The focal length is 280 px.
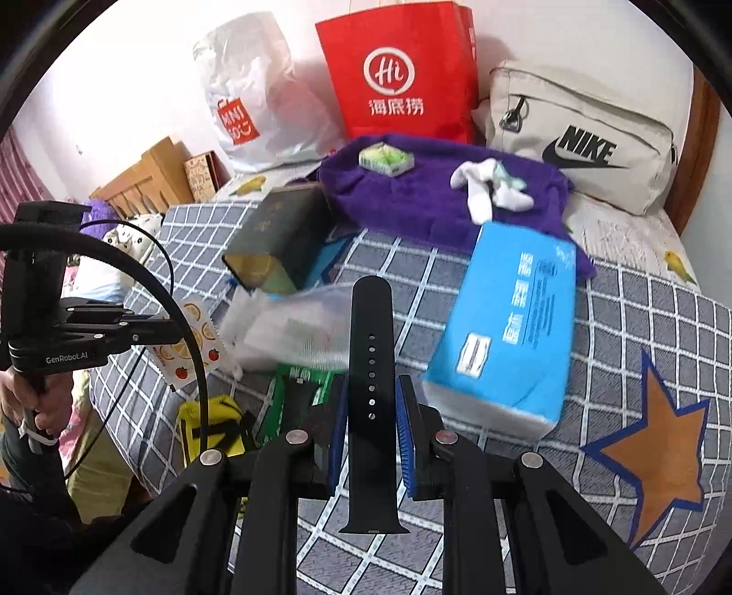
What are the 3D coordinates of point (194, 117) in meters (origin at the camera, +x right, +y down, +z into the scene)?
(-0.562, -0.615, 0.598)

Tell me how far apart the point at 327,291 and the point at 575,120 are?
0.414m

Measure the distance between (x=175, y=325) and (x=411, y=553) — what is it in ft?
0.751

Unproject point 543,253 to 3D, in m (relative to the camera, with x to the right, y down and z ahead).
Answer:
(0.132, -0.045, 0.185)

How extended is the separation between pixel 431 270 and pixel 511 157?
9.64 inches

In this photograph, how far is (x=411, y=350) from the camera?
0.231 m

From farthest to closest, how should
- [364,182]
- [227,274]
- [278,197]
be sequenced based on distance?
1. [364,182]
2. [227,274]
3. [278,197]

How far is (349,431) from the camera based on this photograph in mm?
110

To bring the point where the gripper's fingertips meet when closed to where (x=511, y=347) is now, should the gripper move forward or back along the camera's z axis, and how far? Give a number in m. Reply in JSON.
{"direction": "forward", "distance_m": 0.023}

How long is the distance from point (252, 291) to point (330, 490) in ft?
0.915

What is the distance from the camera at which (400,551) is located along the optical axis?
138 millimetres

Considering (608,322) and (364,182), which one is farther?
(364,182)

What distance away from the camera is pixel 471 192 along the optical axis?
28.2cm

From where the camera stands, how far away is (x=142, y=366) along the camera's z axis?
268mm

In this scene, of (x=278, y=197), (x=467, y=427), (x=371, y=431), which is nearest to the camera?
(x=371, y=431)

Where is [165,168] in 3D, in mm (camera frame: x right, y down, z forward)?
(-710, -492, 682)

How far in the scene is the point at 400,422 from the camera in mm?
98

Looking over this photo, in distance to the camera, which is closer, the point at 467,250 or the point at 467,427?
the point at 467,427

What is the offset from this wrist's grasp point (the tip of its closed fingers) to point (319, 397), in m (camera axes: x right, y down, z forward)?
(-0.039, 0.025, 0.063)

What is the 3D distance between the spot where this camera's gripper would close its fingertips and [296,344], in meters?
0.092

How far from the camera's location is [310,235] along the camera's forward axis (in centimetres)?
28.9

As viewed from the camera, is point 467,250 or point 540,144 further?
point 540,144

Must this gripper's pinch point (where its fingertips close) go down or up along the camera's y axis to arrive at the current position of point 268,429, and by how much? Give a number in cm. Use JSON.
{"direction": "down", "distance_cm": 5.5}

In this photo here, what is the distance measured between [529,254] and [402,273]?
127mm

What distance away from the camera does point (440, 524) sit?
146mm

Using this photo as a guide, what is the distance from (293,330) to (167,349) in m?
0.106

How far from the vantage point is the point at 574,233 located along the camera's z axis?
27.4 cm
